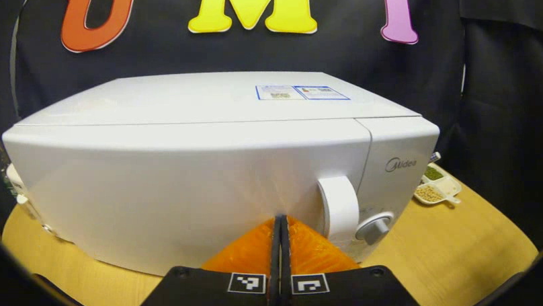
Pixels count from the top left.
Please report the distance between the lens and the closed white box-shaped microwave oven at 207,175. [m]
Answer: Approximately 0.118 m
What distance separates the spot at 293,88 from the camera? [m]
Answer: Approximately 0.217 m
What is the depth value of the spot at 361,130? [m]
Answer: Approximately 0.124 m
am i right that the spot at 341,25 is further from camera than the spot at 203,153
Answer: Yep
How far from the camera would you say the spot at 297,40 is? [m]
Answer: Approximately 0.502 m
